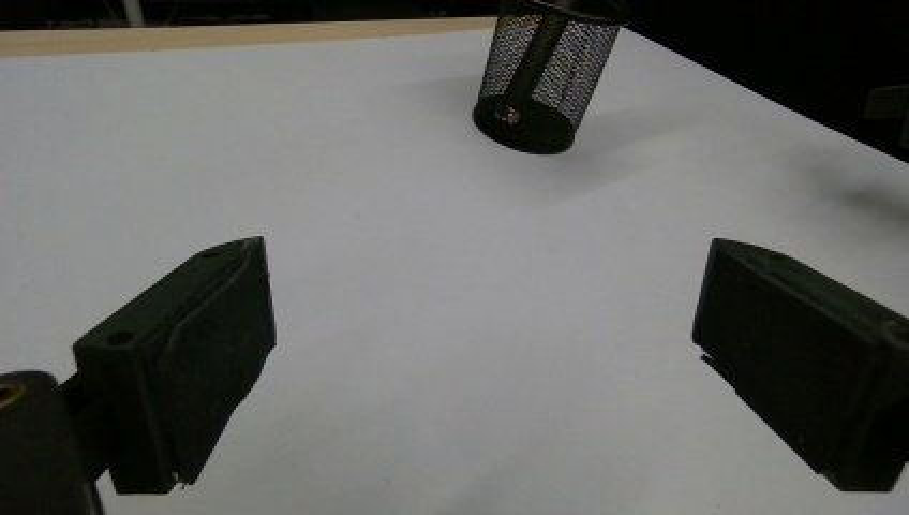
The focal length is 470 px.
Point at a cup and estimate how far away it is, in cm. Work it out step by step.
Pixel: (547, 67)
Edges: (489, 55), (598, 83)
Size in the image = √((598 − 489)² + (83 − 55)²) = 113 px
Actual size ≈ 7.7 cm
Distance = focal length × actual size ÷ size in the image = 470 × 7.7 ÷ 113 = 32.0 cm
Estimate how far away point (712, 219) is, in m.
0.330
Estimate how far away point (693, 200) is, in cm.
34.4
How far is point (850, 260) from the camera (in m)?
0.327
